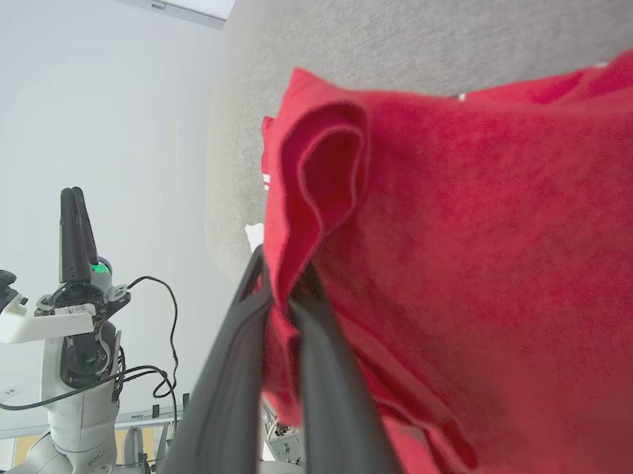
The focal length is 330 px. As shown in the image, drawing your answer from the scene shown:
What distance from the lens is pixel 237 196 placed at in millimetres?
443

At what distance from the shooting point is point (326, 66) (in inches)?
10.44

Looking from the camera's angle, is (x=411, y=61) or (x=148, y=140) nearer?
(x=411, y=61)

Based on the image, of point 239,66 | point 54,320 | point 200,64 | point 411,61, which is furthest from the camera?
point 200,64

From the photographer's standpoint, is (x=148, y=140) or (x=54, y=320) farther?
(x=148, y=140)

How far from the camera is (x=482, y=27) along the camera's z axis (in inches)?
6.14

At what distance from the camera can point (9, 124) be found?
1.909ft

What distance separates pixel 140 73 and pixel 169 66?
9.1 centimetres

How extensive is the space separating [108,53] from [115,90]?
0.122 meters

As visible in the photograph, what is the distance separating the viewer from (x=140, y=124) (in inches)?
28.08

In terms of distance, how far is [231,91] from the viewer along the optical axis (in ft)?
1.636

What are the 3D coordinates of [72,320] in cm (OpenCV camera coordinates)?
(-20.1, 6.9, 24.2)

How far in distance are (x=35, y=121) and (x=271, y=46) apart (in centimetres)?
59.9

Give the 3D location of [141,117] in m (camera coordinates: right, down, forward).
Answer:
(-0.415, -0.286, 0.716)

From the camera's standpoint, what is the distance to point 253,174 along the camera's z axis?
387mm

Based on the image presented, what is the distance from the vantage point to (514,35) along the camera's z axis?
145mm

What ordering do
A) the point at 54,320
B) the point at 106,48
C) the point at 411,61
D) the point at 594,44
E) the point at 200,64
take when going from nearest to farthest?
1. the point at 594,44
2. the point at 411,61
3. the point at 54,320
4. the point at 106,48
5. the point at 200,64

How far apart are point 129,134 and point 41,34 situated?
0.291 meters

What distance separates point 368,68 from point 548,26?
0.110 metres

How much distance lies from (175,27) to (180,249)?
2.084 feet

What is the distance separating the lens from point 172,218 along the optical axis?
29.34 inches

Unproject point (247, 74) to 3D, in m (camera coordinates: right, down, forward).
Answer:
(-0.095, -0.225, 0.433)

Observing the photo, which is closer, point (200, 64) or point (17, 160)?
point (17, 160)
